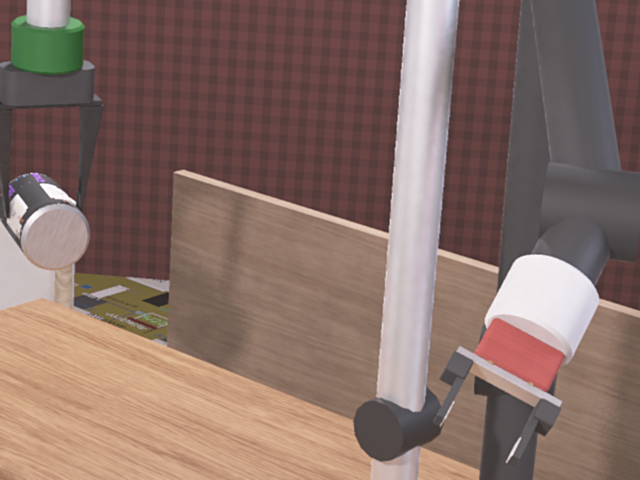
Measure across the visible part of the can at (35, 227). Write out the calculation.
Physical span ≈ 7.2 cm
Edge pixels: (16, 243), (70, 200)
Span in the image = √((70 − 16)² + (243 − 200)²) = 69 px
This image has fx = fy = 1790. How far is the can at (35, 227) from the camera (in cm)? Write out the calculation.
Distance = focal length × physical span / span in the image = 1790 × 7.2 / 69 = 186.8 cm
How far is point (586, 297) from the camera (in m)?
1.346
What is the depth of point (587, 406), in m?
2.191
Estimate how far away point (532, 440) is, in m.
1.767
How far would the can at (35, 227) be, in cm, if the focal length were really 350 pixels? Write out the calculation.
Distance = focal length × physical span / span in the image = 350 × 7.2 / 69 = 36.5 cm
